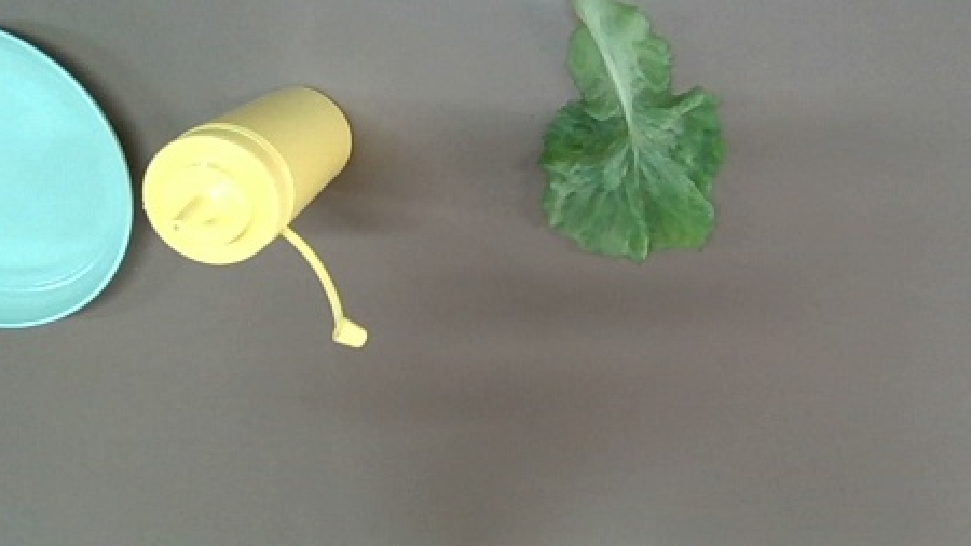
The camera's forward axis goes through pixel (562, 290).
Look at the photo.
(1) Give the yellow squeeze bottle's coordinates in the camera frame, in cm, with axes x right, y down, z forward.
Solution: (-14.9, -4.6, 37.1)
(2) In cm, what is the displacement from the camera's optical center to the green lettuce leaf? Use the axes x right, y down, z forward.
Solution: (4.5, -8.9, 51.7)
